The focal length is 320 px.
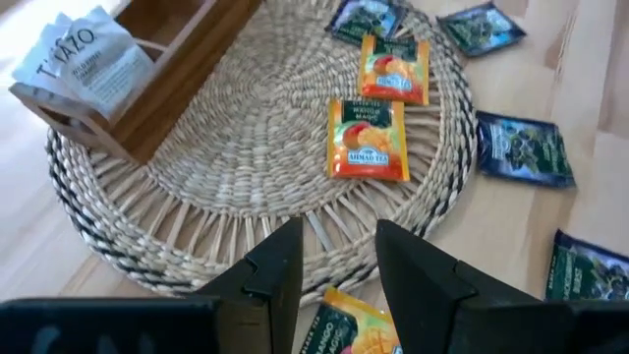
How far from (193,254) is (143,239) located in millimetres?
41

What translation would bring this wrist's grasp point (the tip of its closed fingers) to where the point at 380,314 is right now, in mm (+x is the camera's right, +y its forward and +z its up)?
(34, 107, -72)

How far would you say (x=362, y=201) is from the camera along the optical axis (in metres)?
0.254

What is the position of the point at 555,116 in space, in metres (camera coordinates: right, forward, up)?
(0.220, 0.290, 0.059)

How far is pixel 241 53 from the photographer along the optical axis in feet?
1.053

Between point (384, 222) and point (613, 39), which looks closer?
point (384, 222)

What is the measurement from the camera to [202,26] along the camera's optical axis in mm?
279

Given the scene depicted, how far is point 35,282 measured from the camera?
0.751 feet

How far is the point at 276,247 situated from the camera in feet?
0.265

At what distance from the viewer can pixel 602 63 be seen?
31.7 centimetres

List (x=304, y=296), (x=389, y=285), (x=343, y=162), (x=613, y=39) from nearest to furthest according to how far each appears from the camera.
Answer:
1. (x=389, y=285)
2. (x=304, y=296)
3. (x=343, y=162)
4. (x=613, y=39)

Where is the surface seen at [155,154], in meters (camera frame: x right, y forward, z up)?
(-0.137, 0.271, 0.022)

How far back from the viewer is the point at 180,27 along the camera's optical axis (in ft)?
1.051

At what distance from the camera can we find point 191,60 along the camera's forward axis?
0.914ft

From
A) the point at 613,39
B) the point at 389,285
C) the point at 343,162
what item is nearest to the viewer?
the point at 389,285

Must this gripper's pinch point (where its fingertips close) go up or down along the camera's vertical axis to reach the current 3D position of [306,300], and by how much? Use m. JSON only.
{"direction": "down", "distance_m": 0.064}

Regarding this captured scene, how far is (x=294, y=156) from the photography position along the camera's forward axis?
26.9cm

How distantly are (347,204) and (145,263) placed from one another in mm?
156

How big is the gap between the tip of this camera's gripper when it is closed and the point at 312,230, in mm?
136

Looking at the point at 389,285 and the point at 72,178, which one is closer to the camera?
the point at 389,285

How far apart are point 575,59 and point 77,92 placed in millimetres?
447

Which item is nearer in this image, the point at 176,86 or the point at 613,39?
the point at 176,86

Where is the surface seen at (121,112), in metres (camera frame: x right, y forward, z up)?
(-0.140, 0.228, 0.049)

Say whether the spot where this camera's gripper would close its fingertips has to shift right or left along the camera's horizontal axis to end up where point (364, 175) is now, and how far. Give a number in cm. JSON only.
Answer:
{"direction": "right", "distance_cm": 2.8}

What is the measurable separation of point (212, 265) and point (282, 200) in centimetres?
7.0

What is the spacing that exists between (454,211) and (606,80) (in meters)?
0.221

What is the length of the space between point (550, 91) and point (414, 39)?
0.140m
